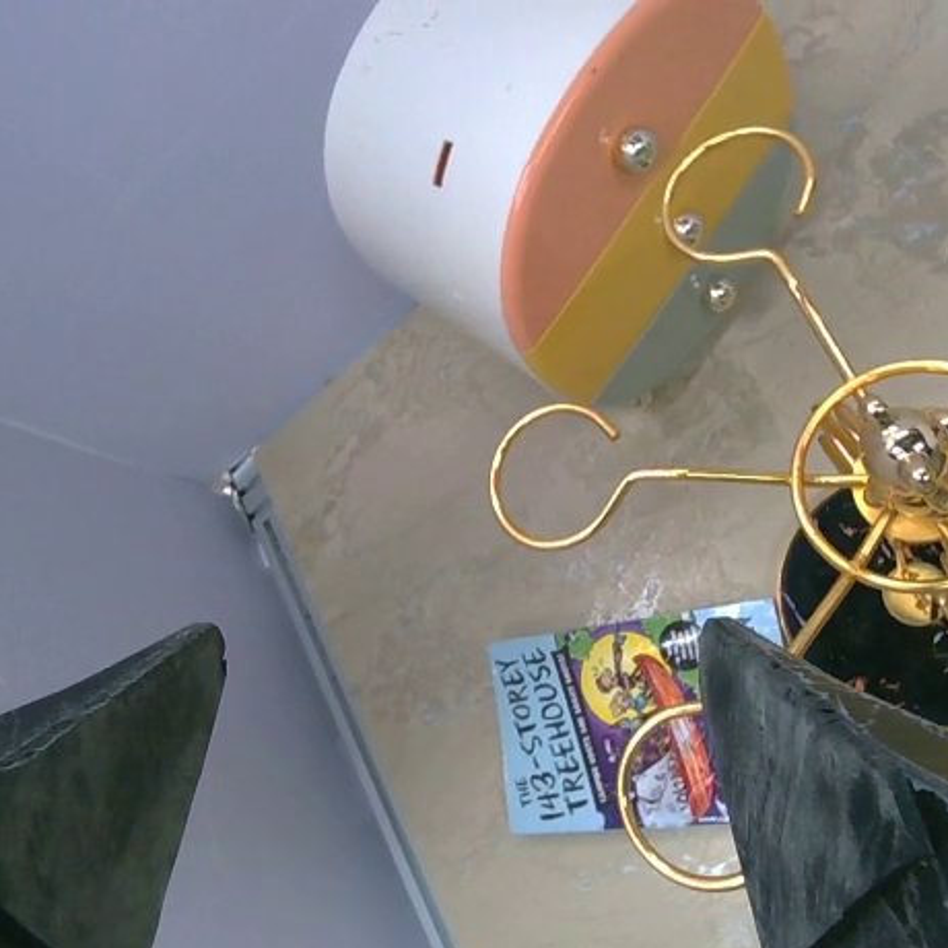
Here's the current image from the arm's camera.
| axial distance tip to the cream-and-orange cylinder @ (508, 134) | 30 cm |
| the cream-and-orange cylinder @ (508, 134) left-right relation to gripper | Right |
